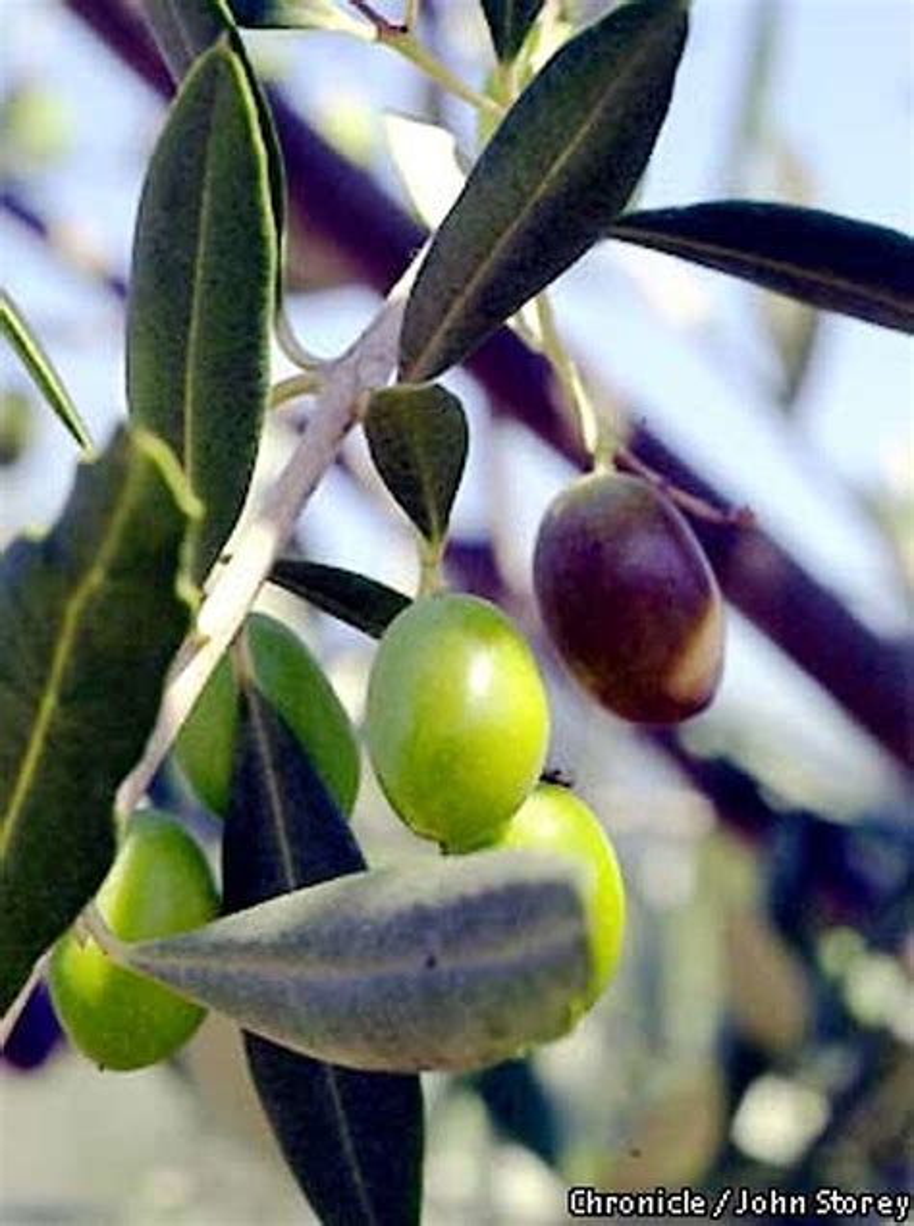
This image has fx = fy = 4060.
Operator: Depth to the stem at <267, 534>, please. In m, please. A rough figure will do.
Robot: 0.33 m
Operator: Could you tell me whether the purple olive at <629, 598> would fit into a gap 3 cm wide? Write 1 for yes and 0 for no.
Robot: 1
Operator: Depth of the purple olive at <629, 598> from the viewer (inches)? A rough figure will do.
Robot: 14 in
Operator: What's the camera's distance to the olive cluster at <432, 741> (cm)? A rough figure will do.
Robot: 32 cm
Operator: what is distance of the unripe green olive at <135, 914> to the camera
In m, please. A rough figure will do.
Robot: 0.34 m
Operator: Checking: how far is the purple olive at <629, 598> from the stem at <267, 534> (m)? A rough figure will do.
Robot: 0.04 m
